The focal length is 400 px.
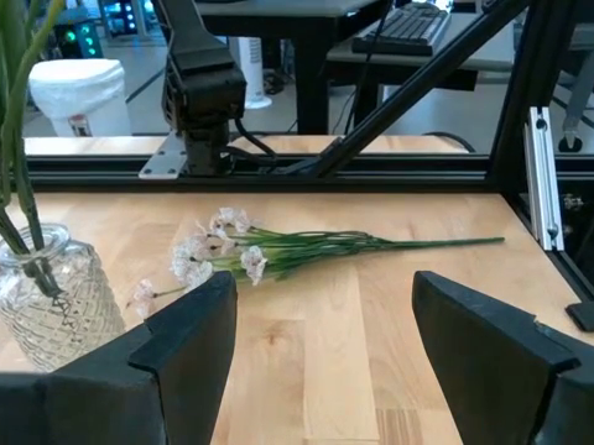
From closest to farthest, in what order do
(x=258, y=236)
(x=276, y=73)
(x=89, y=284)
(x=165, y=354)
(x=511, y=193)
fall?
(x=165, y=354) → (x=89, y=284) → (x=258, y=236) → (x=511, y=193) → (x=276, y=73)

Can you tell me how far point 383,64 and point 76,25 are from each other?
3988 mm

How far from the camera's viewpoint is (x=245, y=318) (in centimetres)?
33.2

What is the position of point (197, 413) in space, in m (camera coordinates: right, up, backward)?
(-0.019, -0.036, -0.075)

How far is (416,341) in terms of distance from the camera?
308mm

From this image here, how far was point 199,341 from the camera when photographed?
7.5 cm

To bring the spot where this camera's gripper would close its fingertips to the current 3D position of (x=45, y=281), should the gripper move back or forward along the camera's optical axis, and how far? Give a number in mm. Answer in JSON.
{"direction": "forward", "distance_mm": 110}

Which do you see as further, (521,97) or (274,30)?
(274,30)

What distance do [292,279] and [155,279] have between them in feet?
0.423

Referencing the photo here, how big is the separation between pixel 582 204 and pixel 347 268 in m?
0.333

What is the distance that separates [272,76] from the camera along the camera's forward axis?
11.434 ft

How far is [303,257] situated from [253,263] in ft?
0.197

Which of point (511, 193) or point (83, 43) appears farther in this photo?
point (83, 43)

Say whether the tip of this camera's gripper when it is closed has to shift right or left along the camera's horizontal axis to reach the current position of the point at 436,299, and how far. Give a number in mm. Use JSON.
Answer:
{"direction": "right", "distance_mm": 24}

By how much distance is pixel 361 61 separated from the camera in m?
0.813

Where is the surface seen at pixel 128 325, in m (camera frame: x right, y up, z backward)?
(-0.140, -0.086, -0.327)

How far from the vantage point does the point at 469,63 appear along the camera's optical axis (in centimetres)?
75.5

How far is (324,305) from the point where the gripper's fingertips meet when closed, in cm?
23.8

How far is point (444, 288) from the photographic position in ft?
0.301

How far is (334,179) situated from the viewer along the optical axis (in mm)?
493

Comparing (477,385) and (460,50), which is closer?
(477,385)

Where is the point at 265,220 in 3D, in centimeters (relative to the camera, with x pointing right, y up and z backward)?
(-3.6, 0.2, -45.4)

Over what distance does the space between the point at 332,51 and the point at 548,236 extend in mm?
603

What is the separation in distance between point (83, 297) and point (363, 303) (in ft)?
0.704

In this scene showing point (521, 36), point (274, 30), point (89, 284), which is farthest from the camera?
point (274, 30)

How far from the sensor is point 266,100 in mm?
3294

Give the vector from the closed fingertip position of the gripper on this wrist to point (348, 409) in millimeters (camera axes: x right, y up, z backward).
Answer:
(26, -103, -153)
